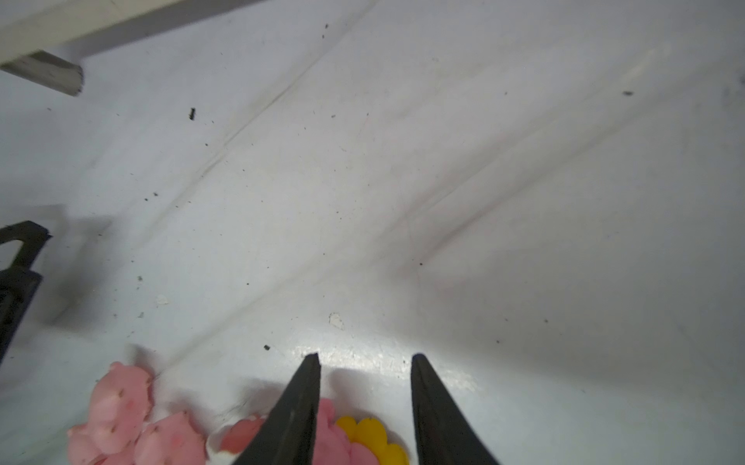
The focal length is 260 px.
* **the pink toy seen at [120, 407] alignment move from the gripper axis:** 158 millimetres left and 93 millimetres down
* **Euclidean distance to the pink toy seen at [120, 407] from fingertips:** 187 millimetres
